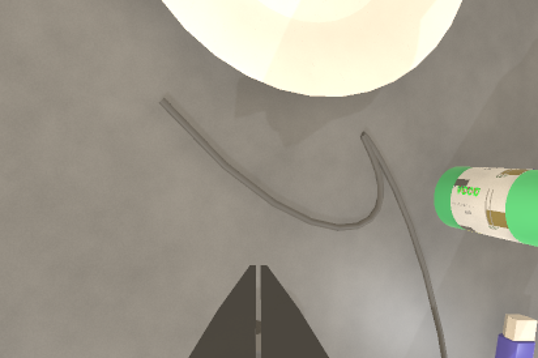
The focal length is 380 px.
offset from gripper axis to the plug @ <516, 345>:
Right by 7.4 inches / down by 4.9 inches.
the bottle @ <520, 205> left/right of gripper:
Right.
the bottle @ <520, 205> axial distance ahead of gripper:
1.8 inches.
